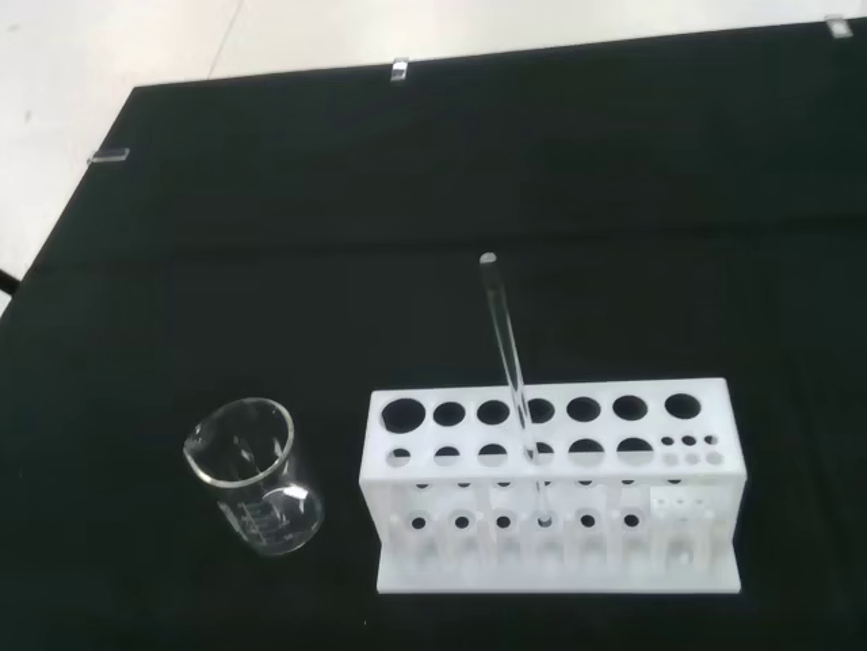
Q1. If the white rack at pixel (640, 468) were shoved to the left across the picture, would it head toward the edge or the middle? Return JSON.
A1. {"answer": "the middle"}

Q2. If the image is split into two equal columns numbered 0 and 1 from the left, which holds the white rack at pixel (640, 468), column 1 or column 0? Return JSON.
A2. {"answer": "column 1"}

